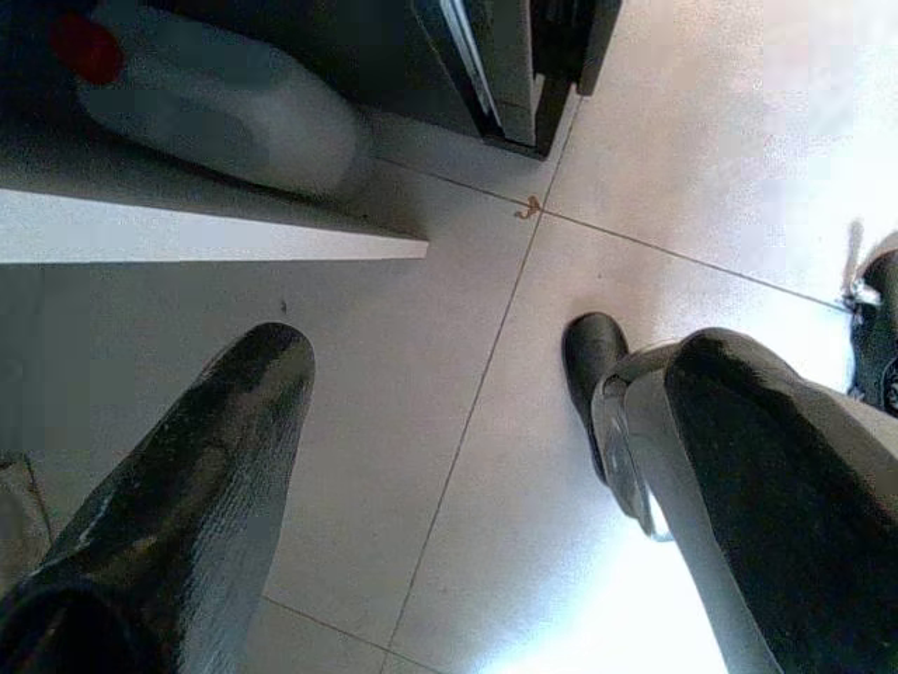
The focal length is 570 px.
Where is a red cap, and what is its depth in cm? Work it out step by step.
Location: (89, 49)
Edges: (68, 66), (106, 29)
Apparent size = sqrt((106 - 68)^2 + (66 - 29)^2) = 53 px
Actual size ≈ 3.9 cm
Distance = focal length * actual size / apparent size = 570 * 3.9 / 53 = 41.9 cm
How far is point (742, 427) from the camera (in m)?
0.078
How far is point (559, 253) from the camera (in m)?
0.624
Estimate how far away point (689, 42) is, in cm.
59.5
